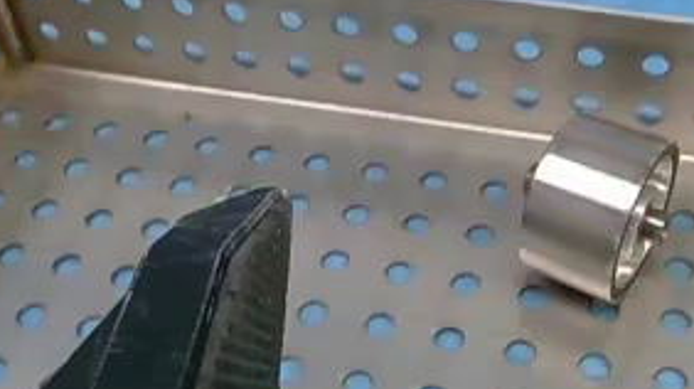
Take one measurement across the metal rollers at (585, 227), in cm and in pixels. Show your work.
Actual size ≈ 3.3 cm
Endpoints: (562, 281), (627, 130)
Apparent size = √((627 - 562)² + (281 - 130)²) = 164 px
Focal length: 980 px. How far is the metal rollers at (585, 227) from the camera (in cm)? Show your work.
Distance = focal length × actual size / apparent size = 980 × 3.3 / 164 = 19.7 cm
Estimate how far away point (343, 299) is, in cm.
21.1
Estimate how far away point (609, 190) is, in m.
0.184
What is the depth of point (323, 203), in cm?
23.4
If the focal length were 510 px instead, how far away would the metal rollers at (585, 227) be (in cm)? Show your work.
Distance = focal length × actual size / apparent size = 510 × 3.3 / 164 = 10.3 cm
